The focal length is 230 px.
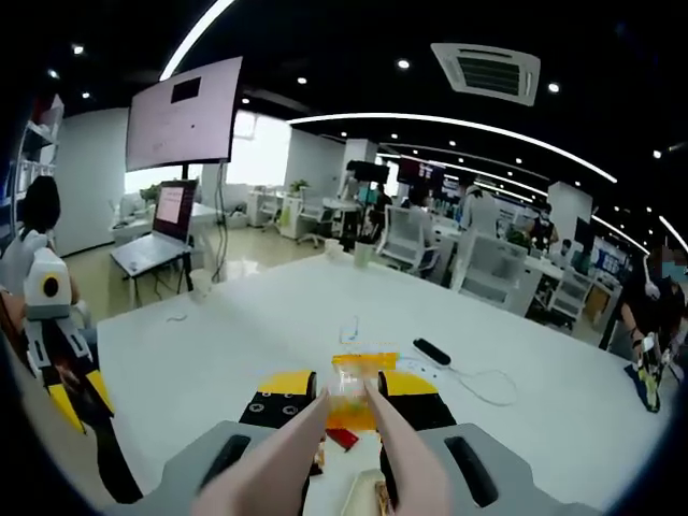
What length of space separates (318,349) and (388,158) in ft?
17.42

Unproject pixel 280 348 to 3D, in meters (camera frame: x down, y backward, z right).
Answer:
(0.167, -0.425, -0.136)

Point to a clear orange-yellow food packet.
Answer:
(355,392)

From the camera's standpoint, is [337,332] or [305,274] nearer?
[337,332]

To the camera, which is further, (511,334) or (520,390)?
(511,334)

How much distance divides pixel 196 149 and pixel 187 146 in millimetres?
57

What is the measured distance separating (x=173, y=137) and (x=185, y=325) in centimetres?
74.5

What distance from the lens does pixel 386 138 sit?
184.34 inches

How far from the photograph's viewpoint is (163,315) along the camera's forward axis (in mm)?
410

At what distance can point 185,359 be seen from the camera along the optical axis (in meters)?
0.33

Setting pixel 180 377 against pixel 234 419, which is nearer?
pixel 234 419

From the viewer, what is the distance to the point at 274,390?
8.0 cm

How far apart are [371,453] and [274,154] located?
5011mm

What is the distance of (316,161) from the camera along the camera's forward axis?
494.9cm

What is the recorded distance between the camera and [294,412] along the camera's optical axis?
0.07 meters

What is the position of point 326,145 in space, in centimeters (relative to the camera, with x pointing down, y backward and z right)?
(-291.8, -496.2, -51.1)

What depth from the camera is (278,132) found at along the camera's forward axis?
161.59 inches

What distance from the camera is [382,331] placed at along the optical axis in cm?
53.1
